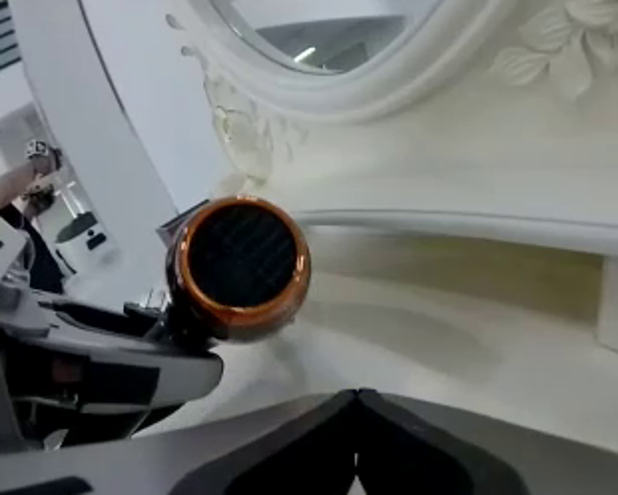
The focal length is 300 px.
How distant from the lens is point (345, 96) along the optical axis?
0.270m

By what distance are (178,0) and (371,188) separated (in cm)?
41.7

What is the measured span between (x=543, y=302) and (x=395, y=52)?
0.729ft

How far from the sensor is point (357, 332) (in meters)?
0.236

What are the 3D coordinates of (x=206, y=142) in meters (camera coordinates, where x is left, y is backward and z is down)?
(0.223, -0.623, -0.221)

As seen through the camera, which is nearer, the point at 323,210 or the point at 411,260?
the point at 323,210

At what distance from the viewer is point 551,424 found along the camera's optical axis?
106mm

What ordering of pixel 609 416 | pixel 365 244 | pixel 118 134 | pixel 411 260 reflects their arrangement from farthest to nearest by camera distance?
pixel 118 134 → pixel 365 244 → pixel 411 260 → pixel 609 416

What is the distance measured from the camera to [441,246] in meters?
0.281

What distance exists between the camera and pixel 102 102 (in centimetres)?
92.4

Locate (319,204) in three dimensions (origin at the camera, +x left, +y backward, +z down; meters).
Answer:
(-0.009, -0.259, -0.037)

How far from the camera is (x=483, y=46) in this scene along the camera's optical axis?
166mm

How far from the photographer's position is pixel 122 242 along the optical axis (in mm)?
1017

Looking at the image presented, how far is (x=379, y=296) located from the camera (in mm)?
261

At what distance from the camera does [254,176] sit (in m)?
0.494

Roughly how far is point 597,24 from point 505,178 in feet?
0.388

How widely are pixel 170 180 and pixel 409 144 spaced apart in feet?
3.070

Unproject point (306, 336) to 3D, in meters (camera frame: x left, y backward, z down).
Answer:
(0.004, -0.262, 0.078)

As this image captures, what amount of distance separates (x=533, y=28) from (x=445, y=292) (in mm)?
206

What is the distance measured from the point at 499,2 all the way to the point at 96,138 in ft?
3.898

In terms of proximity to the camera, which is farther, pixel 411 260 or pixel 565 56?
pixel 411 260

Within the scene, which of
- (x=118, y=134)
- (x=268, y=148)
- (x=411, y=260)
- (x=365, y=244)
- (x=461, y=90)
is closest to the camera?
(x=461, y=90)

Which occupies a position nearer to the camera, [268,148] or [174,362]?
[174,362]
